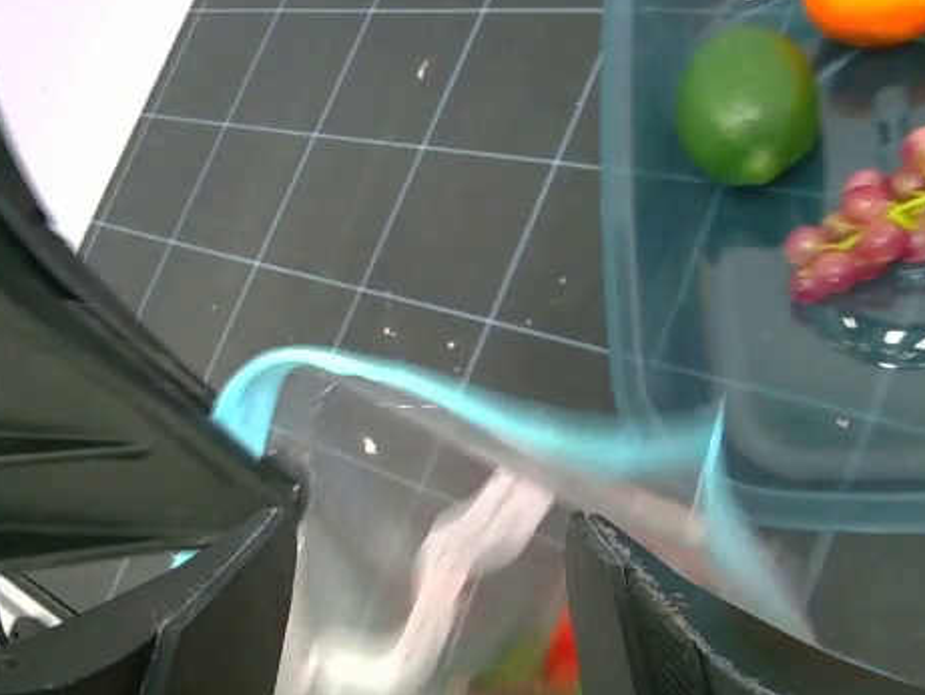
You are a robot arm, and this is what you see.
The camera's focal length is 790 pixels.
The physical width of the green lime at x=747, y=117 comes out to 2.6 inches.
